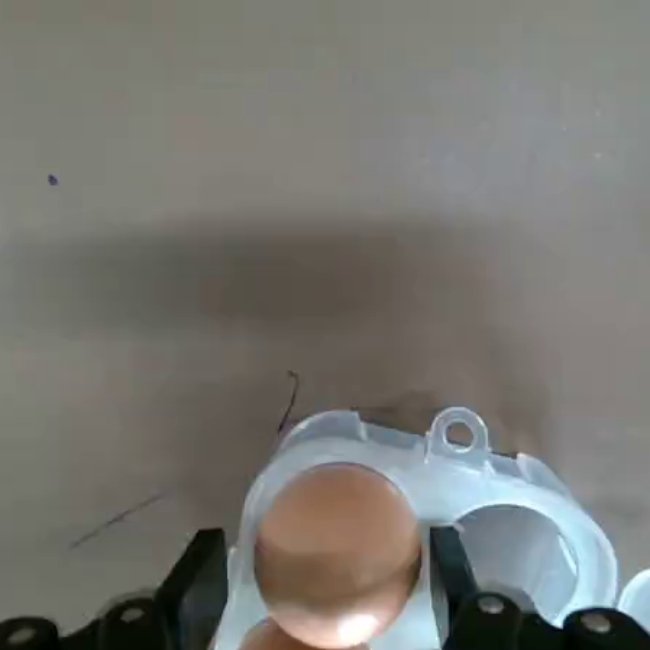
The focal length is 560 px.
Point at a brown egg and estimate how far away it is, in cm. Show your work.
Location: (339, 542)
Edges: (338, 463), (338, 647)
Apparent size = 647 - 463 = 184 px
Real size: about 4.3 cm
Distance = focal length * real size / apparent size = 560 * 4.3 / 184 = 13.1 cm
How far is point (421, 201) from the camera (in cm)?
16.3
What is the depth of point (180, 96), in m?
0.16
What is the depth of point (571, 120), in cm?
15.6
